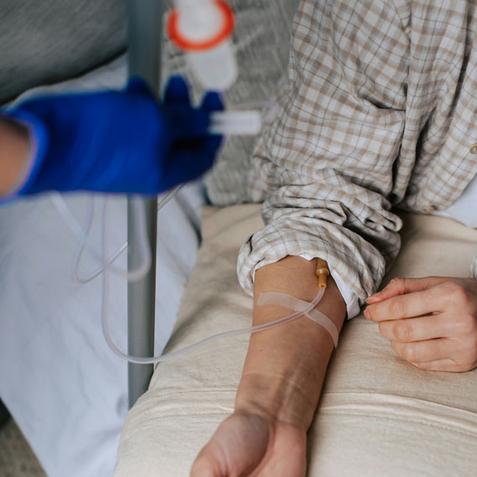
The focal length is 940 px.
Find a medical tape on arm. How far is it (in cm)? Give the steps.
Pixel: (299, 307)
Opposite edges: (261, 292), (337, 329)
Span in pixels = sqrt((337 - 261)^2 + (329 - 292)^2) = 85 px
True span: about 7.5 cm
Distance = focal length * true span / span in pixels = 940 * 7.5 / 85 = 82.9 cm
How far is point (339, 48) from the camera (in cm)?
86.7
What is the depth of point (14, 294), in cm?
106.4
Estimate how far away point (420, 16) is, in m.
0.84
